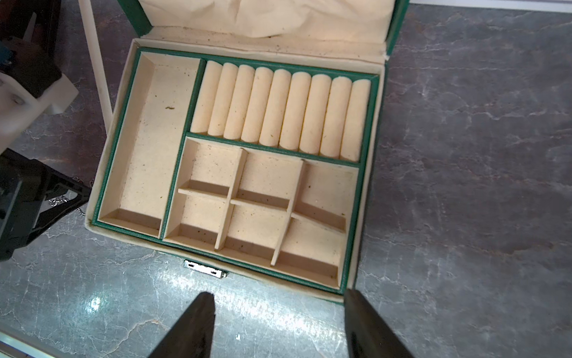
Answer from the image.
Determine the distance from the open box near column 147, row 138 to point column 145, row 77. Use cm.
Answer:
5.5 cm.
How far is the open box near column 147, row 138 from where the picture was taken (cm)?
Answer:
21.9 cm.
Based on this photo, what's the distance between point column 75, row 278 and point column 477, row 18 (cm)?
Answer:
49.6 cm.
